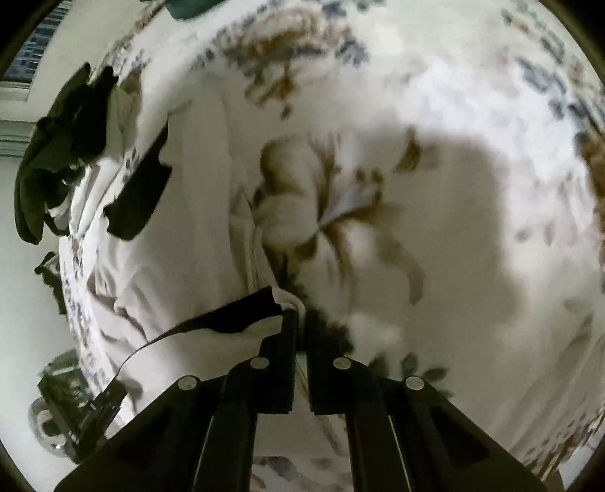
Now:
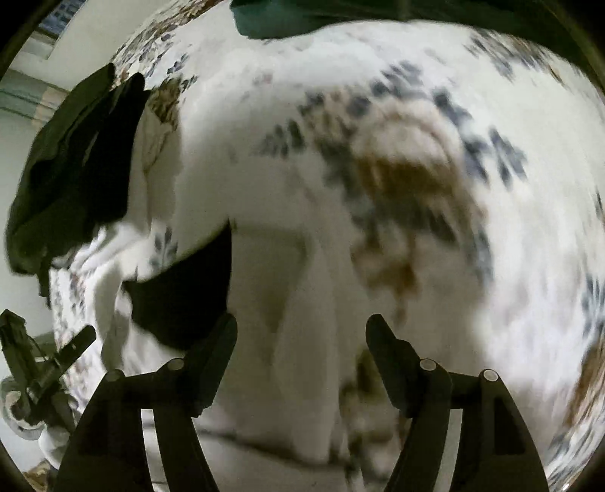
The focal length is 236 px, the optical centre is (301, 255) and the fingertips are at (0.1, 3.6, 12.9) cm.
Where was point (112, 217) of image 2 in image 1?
[94, 153]
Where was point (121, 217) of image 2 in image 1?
[101, 152]
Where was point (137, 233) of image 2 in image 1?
[114, 165]
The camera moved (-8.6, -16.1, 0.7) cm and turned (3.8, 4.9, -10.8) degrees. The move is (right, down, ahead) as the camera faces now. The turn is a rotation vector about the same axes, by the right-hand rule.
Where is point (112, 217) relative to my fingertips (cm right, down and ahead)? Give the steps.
Same point in image 1: (94, 153)
Lens distortion: too large to triangulate
Estimated depth ≈ 20.8 cm
Right of the camera ≈ -22.5 cm
Down from the camera ≈ -4.6 cm
Offset = (right, down, depth) − fingertips = (-22.5, -4.6, 20.8) − (0.1, 3.6, 12.9) = (-22.6, -8.2, 7.9) cm
Would the fingertips close on that exact spot? no
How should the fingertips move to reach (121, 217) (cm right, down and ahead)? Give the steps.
Same point in image 1: (101, 152)
Lens distortion: too large to triangulate
Estimated depth ≈ 22.0 cm
Right of the camera ≈ -22.0 cm
Down from the camera ≈ -4.7 cm
Offset = (right, down, depth) − fingertips = (-22.0, -4.7, 22.0) − (0.1, 3.6, 12.9) = (-22.1, -8.3, 9.1) cm
Would the fingertips close on that exact spot? no
